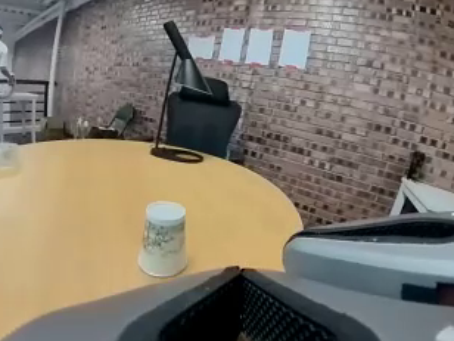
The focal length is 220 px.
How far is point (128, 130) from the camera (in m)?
2.611
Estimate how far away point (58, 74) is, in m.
3.490
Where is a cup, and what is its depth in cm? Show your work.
Position in the image: (164, 238)
Edge pixels: (143, 239), (186, 239)
Apparent size = 186 - 143 = 43 px
Real size ≈ 5.9 cm
Distance = focal length · real size / apparent size = 220 · 5.9 / 43 = 30.2 cm
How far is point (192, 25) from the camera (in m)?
1.989
